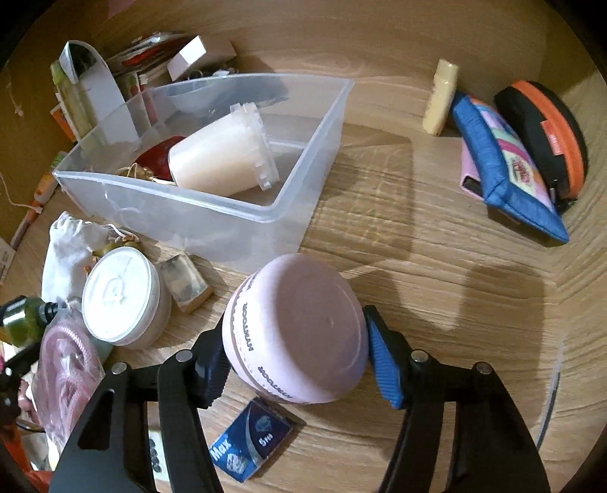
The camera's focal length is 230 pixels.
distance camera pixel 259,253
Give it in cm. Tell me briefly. 11.4cm from the camera.
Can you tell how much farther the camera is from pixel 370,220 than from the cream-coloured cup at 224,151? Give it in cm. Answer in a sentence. That's about 3.3cm.
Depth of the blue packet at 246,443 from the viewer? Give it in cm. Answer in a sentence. That's 8.7cm.
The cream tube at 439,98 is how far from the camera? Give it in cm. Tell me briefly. Roughly 18.4cm from the viewpoint.
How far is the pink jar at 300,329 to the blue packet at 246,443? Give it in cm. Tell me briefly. Roughly 7.7cm in a straight line.
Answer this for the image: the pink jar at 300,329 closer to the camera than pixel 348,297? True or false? true
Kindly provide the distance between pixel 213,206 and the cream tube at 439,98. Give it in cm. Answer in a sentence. That's roughly 26.5cm.
